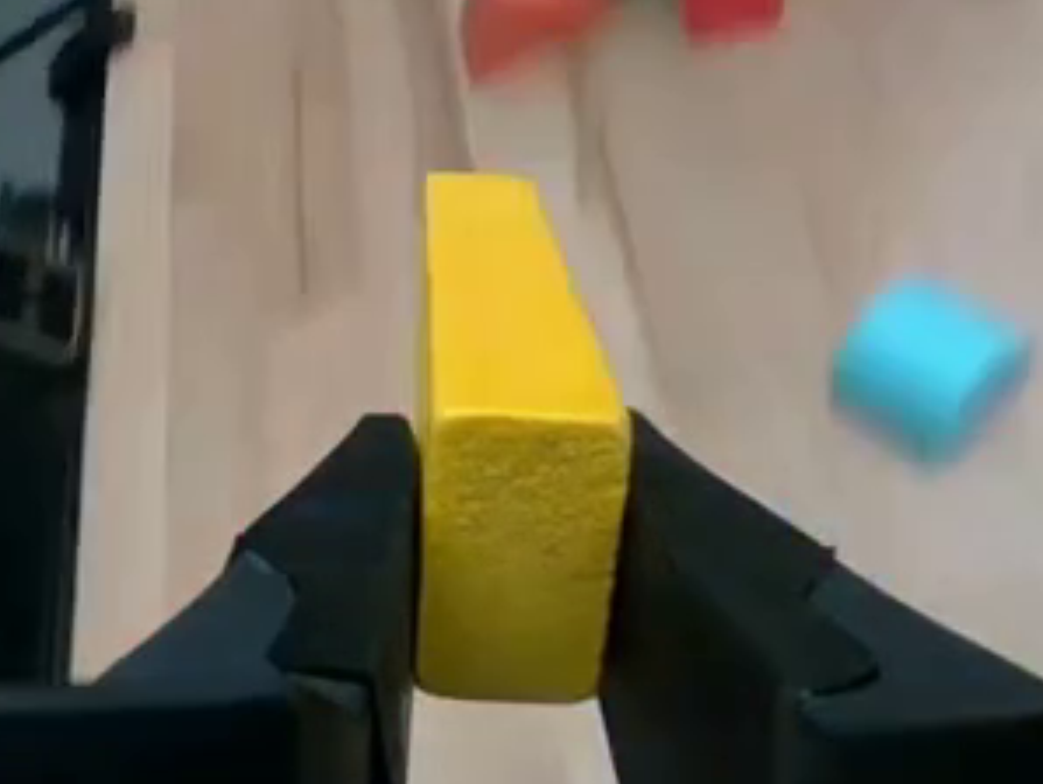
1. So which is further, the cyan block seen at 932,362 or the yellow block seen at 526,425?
My answer is the cyan block.
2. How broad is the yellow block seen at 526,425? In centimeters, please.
Maybe 1.5 centimetres.
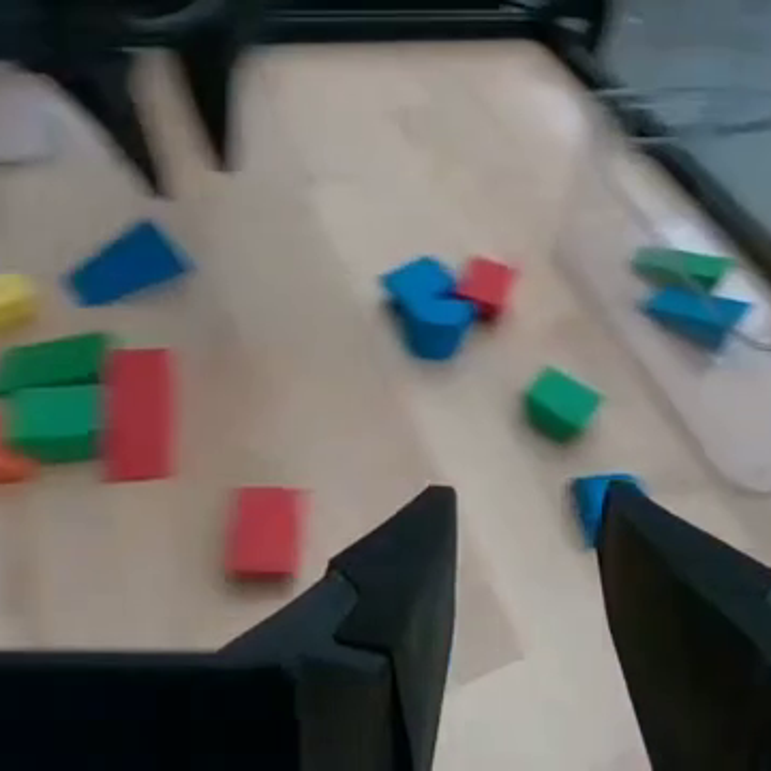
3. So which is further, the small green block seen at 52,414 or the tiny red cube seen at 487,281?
My answer is the tiny red cube.
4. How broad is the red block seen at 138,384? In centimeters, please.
Maybe 3.0 centimetres.
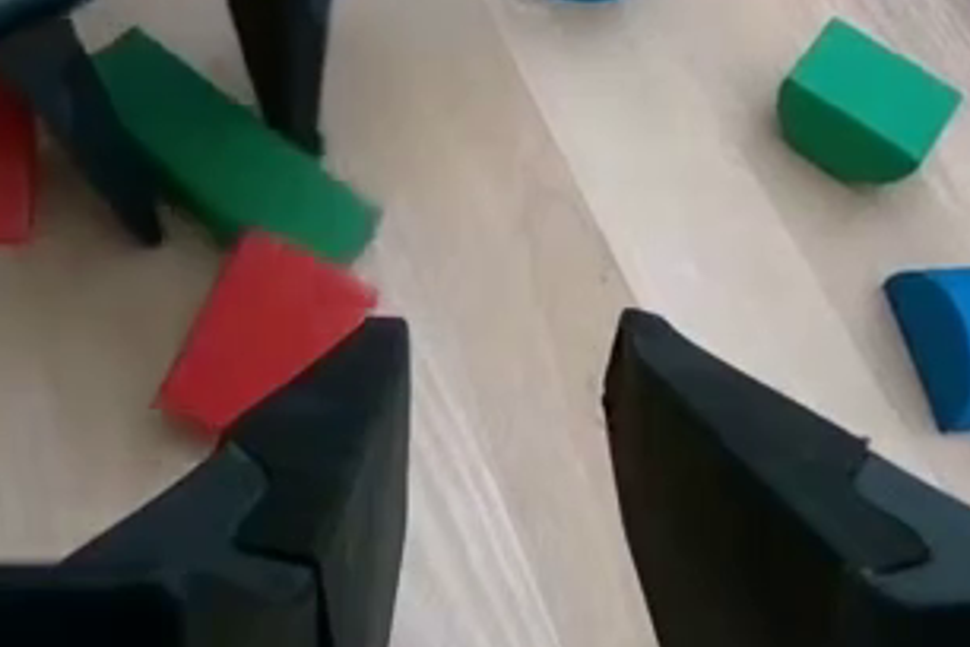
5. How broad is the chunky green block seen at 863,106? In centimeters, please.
Maybe 3.7 centimetres.
